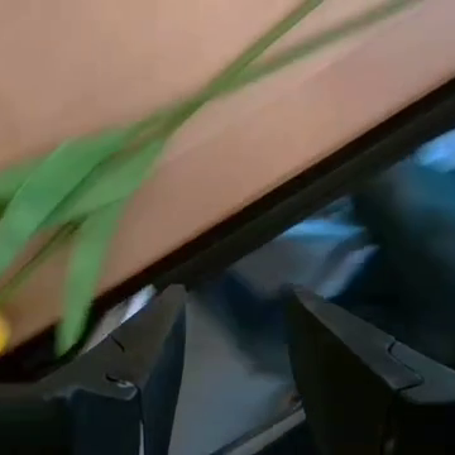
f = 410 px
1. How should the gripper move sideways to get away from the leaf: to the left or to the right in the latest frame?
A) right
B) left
A
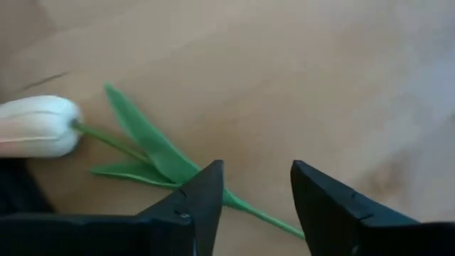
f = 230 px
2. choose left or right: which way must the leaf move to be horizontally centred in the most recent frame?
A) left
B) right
B
